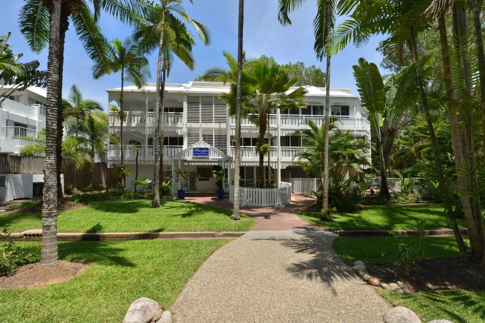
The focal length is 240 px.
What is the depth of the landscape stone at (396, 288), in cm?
399.8
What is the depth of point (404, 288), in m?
4.000
